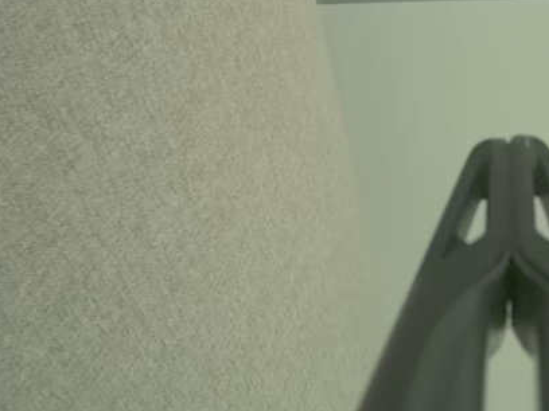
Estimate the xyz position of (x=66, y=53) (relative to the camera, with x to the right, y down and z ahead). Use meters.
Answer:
(-0.061, -0.047, 0.224)

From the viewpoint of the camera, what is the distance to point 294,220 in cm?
38.8

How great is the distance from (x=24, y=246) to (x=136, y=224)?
0.160 ft

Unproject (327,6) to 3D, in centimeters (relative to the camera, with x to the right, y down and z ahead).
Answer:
(6.1, -24.3, 79.9)

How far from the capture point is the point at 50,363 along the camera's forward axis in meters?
0.23

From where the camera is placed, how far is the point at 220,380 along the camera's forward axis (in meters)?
0.31

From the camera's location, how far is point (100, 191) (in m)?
0.24

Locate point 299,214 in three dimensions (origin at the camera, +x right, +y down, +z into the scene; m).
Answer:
(0.015, 0.005, 0.396)

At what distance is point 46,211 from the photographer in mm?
221

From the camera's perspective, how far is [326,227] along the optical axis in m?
0.43

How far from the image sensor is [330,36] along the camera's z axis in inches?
32.38

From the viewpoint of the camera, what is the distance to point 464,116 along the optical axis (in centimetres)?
83.2

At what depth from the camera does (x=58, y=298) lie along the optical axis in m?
0.23
